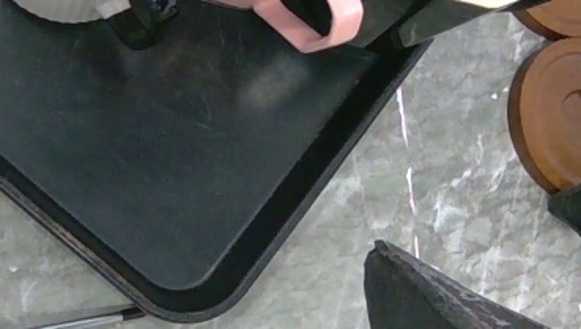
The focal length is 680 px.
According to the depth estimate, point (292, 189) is 38 cm from the camera.
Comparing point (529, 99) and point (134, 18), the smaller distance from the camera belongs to point (134, 18).
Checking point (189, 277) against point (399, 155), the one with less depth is point (189, 277).
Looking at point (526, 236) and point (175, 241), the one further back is point (526, 236).
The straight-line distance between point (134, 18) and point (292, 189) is 13 cm.
